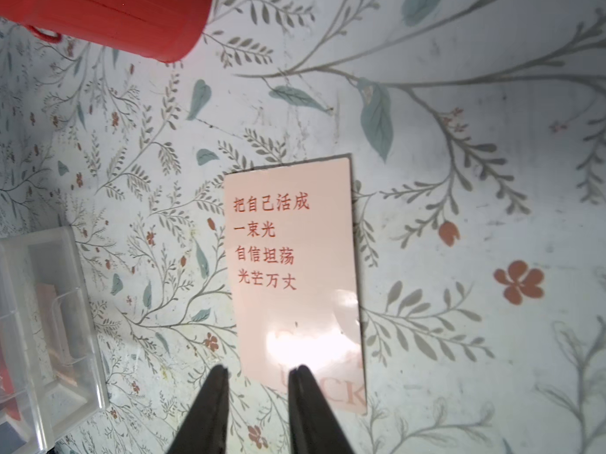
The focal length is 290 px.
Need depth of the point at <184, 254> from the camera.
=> 9.5 in
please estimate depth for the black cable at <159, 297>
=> Not found
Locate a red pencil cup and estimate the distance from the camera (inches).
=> <109, 3>, 5.6 in
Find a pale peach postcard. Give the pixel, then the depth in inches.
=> <296, 275>, 7.2 in
